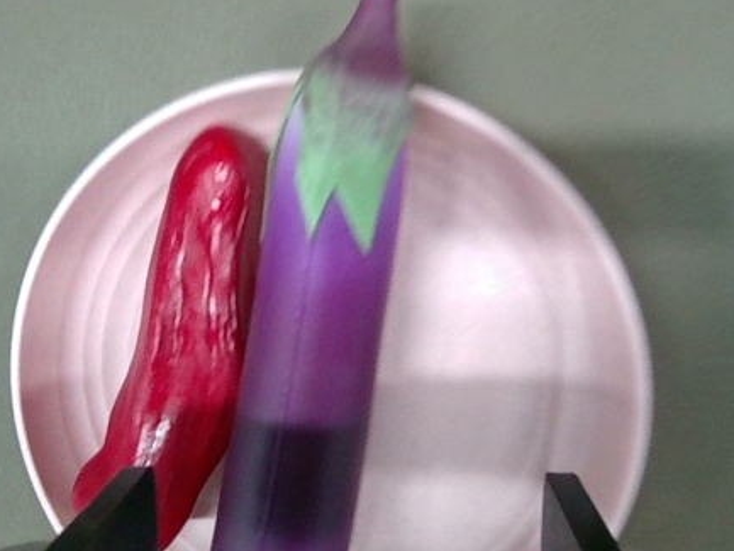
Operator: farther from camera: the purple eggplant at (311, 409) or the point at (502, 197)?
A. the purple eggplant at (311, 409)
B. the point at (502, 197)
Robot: B. the point at (502, 197)
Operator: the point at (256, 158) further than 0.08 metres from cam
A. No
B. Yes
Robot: B. Yes
